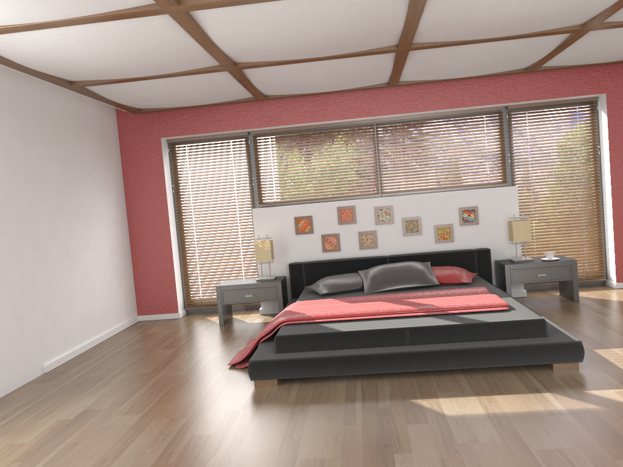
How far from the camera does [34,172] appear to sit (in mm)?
4562

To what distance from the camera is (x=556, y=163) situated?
19.7 ft

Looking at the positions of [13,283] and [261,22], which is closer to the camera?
[261,22]

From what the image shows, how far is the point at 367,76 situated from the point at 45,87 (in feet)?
9.57

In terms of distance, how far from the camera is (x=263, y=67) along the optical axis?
452 cm

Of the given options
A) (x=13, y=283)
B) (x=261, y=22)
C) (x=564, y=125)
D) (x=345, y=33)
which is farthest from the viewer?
(x=564, y=125)

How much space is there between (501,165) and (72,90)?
14.6 feet

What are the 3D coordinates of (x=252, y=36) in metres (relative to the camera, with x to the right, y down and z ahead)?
(-0.39, -1.30, 3.56)

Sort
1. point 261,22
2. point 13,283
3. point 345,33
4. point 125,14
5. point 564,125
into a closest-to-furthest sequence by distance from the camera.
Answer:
point 125,14 → point 261,22 → point 345,33 → point 13,283 → point 564,125

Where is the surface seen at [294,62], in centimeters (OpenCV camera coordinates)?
(-14, -139, 440)

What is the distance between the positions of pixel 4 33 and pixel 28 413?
7.83 feet

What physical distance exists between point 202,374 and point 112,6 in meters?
2.57

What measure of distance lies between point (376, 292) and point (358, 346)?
1435 millimetres

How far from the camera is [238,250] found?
6.38 meters

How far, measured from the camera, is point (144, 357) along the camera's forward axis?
184 inches

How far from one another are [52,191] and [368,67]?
3007mm

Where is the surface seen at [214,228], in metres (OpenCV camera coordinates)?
(-1.16, -0.05, 6.46)

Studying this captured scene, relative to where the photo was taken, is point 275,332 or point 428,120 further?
point 428,120

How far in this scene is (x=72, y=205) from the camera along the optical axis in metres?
5.12

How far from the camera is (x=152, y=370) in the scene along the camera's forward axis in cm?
429

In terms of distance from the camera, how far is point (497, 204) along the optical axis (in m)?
5.82

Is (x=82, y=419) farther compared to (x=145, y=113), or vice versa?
(x=145, y=113)

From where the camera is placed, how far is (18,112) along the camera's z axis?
440 centimetres
